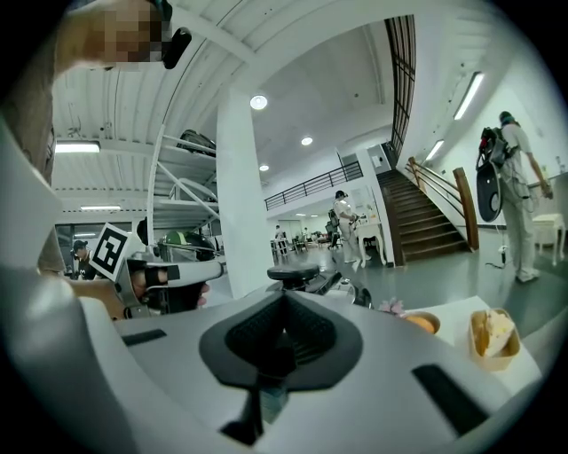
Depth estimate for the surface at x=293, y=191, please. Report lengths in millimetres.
It's 7187 millimetres away.

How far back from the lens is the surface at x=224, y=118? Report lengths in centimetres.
It's roughly 90.6 centimetres from the lens.

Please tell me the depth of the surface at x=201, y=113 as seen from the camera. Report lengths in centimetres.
Its depth is about 133.1 centimetres.

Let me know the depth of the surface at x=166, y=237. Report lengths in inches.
The surface at x=166, y=237 sits about 27.4 inches away.

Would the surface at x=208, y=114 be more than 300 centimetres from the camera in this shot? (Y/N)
N

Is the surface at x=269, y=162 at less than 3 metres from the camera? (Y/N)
N

